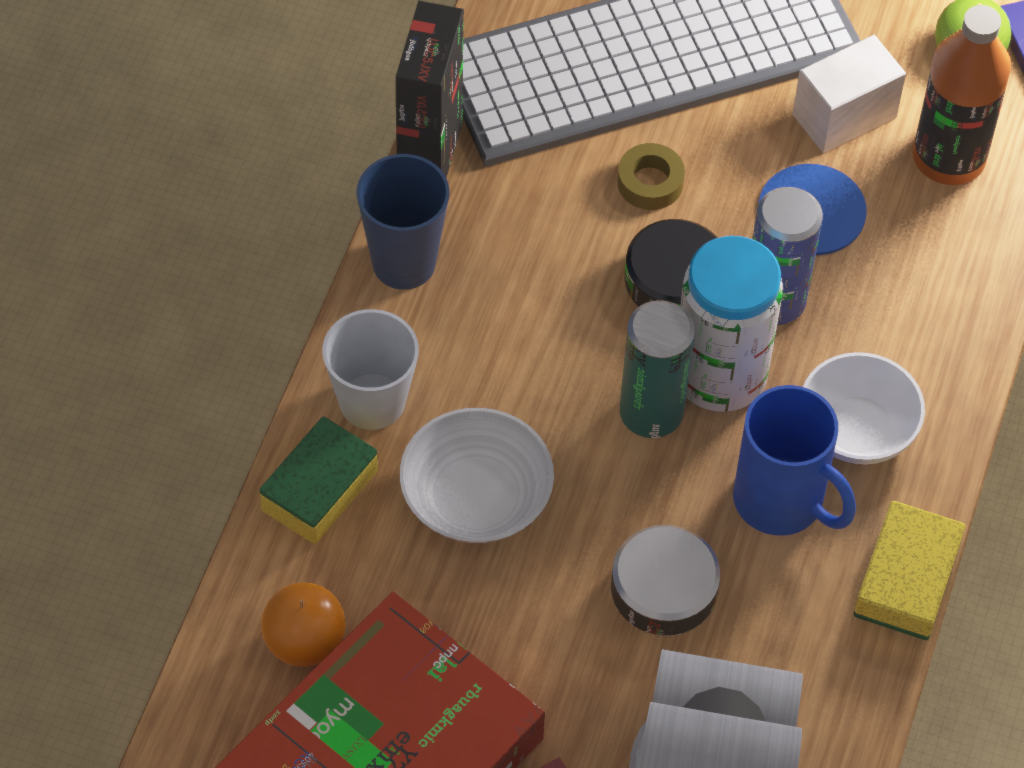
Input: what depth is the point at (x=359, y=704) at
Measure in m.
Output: Roughly 2.36 m.
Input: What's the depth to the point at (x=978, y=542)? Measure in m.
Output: The depth is 3.54 m.
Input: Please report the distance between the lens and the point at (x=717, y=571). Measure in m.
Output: Approximately 2.45 m.
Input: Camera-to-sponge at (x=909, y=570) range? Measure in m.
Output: 2.46 m.
